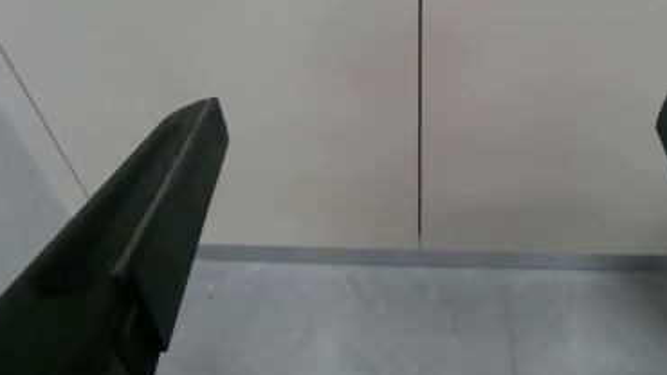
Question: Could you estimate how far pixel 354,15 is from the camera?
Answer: Approx. 0.473 m.

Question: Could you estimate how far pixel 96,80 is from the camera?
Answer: Approx. 0.559 m.

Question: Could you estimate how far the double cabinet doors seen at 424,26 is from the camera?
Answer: Approx. 0.472 m.

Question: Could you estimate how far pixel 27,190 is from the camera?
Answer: Approx. 0.647 m.

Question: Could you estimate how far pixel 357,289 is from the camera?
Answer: Approx. 0.781 m.

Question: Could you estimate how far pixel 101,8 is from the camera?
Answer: Approx. 0.499 m.

